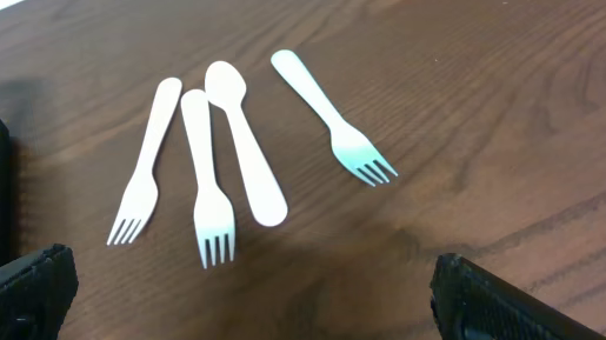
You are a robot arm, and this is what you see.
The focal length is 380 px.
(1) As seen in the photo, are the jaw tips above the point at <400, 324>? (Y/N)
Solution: Y
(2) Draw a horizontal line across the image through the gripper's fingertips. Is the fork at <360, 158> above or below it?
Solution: above
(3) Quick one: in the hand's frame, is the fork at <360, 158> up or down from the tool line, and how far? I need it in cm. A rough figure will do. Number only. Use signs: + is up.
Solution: -5
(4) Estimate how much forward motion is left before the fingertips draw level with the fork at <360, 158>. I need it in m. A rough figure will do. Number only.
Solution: 0.16
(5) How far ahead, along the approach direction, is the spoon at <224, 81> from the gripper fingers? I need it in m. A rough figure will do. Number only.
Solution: 0.25
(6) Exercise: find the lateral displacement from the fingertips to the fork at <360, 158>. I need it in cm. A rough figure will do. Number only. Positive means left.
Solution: -7
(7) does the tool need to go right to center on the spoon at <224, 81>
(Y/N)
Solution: N
